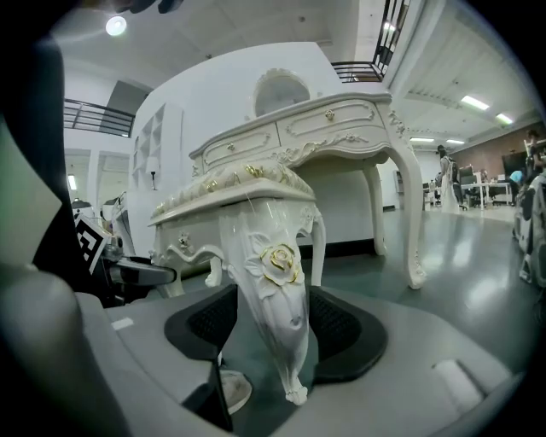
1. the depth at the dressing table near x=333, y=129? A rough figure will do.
Roughly 0.36 m
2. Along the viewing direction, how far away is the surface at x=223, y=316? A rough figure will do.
Roughly 0.07 m
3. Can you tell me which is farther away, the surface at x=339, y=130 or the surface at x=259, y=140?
The surface at x=259, y=140
